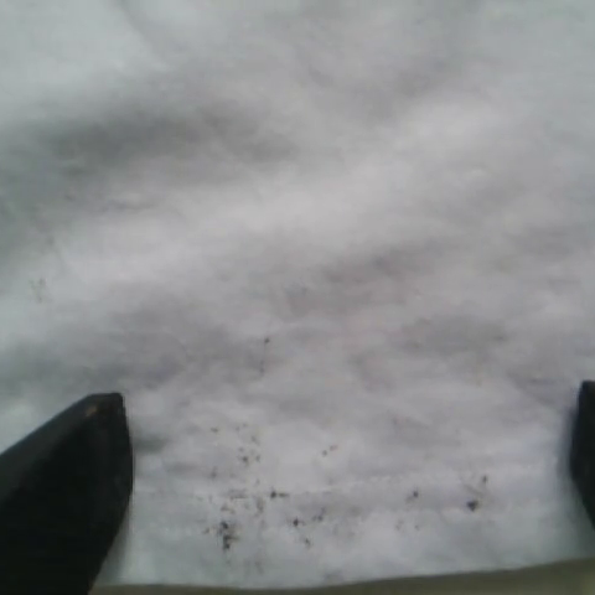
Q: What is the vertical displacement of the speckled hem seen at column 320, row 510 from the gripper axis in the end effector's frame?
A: 1.7 cm down
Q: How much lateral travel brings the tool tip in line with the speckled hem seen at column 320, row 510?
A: 0.6 cm to the left
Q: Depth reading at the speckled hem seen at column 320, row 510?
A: 12.4 cm
